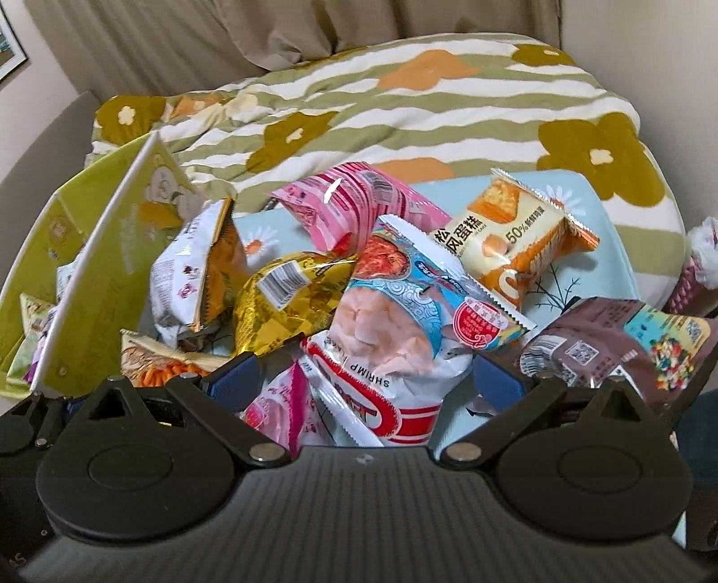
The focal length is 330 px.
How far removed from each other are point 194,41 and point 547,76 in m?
1.349

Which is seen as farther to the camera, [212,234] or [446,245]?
[212,234]

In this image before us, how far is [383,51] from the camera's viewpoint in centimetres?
87.5

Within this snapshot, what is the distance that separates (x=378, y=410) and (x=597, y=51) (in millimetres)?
1247

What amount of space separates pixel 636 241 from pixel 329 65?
0.988m

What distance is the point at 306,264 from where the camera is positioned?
0.705ft

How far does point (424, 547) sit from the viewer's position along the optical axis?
0.035 m

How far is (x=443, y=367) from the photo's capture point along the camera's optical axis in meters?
0.162

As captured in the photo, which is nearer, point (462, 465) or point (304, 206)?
point (462, 465)

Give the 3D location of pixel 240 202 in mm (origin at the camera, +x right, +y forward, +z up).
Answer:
(-266, 676, 165)

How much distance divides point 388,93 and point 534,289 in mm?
711

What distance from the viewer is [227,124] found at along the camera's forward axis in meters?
0.908

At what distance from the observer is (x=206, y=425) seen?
6.5cm

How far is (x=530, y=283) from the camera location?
19.3 centimetres

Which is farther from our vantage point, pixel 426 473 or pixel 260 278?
pixel 260 278

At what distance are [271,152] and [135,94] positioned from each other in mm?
1136

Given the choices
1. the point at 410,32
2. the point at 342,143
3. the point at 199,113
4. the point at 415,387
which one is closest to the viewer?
the point at 415,387

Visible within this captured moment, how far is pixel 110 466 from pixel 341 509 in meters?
0.043

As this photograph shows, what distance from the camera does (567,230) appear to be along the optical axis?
19.8 cm

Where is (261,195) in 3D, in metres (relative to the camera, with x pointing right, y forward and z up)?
(-0.214, 0.664, 0.174)

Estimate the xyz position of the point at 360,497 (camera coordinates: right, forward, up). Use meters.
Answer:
(-0.001, 0.046, -0.035)

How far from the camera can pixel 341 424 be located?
0.530ft

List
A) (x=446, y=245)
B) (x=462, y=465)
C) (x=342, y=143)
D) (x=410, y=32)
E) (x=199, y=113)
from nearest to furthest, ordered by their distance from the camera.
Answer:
1. (x=462, y=465)
2. (x=446, y=245)
3. (x=342, y=143)
4. (x=199, y=113)
5. (x=410, y=32)
